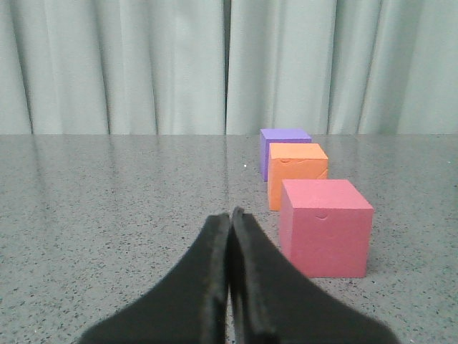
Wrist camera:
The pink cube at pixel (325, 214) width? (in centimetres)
about 7.5 centimetres
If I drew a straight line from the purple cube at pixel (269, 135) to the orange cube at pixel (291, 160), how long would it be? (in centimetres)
about 11.1 centimetres
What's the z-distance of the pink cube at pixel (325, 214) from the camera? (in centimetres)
about 26.1 centimetres
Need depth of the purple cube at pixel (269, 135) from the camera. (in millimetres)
about 478 millimetres
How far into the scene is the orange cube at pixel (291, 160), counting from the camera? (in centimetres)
about 37.2 centimetres
